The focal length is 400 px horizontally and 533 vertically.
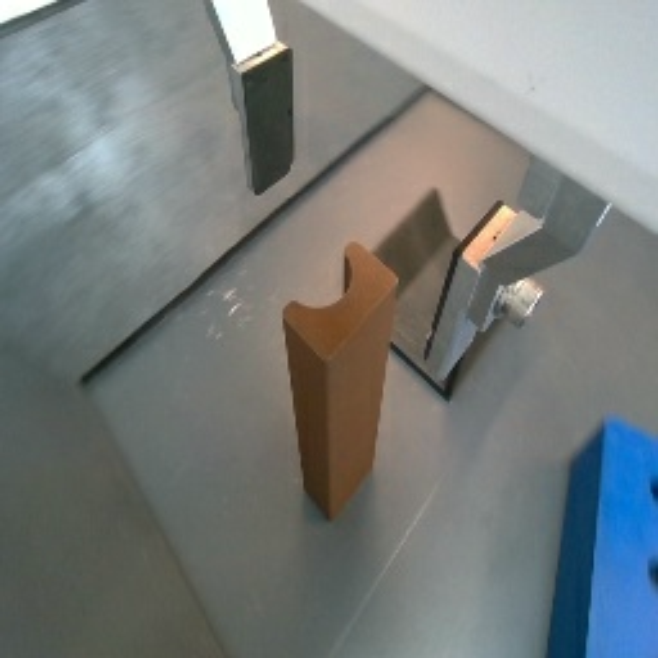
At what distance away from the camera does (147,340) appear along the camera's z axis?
0.359 meters

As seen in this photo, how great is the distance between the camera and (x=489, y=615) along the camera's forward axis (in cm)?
25.2

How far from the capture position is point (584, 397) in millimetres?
321

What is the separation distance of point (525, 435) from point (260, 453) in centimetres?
20.3

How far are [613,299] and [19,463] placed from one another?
18.77 inches

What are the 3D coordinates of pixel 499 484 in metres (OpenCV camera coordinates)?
(0.129, 0.083, 0.290)

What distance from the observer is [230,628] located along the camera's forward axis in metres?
0.252

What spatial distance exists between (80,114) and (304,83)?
22.3cm

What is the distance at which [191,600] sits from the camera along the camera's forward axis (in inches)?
9.90

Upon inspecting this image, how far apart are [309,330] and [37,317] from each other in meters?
0.266

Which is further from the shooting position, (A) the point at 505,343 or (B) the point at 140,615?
(A) the point at 505,343

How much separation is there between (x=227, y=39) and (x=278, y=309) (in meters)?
0.260

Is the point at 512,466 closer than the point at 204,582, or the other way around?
the point at 204,582

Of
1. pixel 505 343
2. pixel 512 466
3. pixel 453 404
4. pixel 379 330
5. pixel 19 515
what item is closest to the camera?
pixel 379 330

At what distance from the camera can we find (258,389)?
33.3 cm

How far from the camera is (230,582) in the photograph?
0.869 feet

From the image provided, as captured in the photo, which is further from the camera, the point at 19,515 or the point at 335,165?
the point at 335,165

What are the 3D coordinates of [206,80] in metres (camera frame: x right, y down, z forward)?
(-0.111, -0.183, 0.389)

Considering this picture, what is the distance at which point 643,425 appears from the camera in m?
0.308

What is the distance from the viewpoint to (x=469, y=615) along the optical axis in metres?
0.252

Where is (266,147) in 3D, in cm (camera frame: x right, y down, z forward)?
(-1.9, -4.7, 13.7)

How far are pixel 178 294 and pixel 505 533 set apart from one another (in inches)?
11.95

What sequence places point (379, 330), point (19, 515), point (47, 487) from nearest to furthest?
point (379, 330), point (19, 515), point (47, 487)
